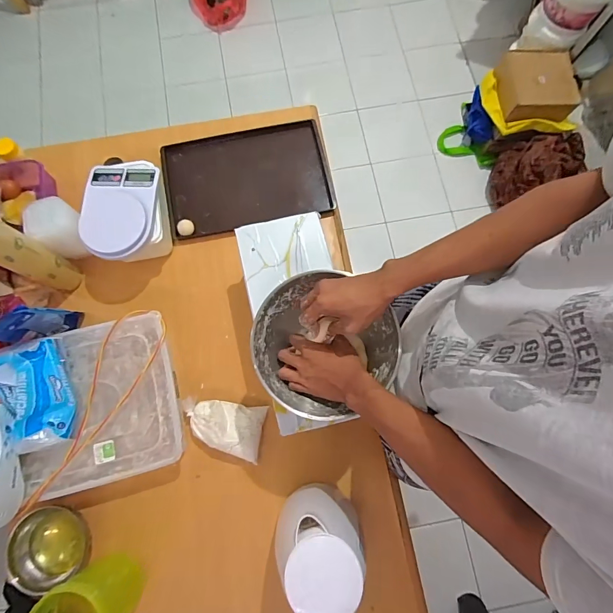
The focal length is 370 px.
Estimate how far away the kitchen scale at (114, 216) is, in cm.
71.3
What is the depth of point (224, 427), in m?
0.675
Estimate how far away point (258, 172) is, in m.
0.826
